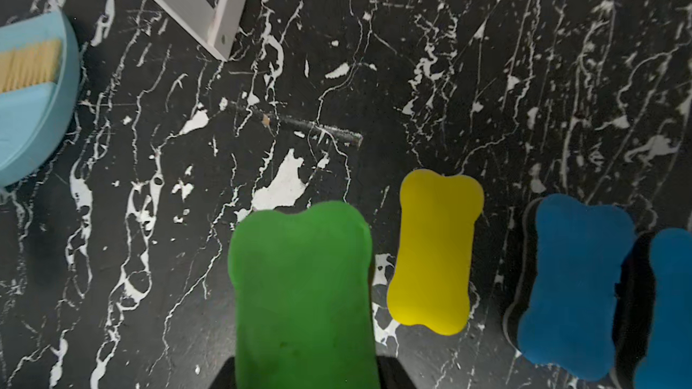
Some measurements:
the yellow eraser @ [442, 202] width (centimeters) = 3.4
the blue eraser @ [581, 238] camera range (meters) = 0.160
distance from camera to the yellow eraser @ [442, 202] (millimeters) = 178
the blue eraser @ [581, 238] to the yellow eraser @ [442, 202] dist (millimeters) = 60
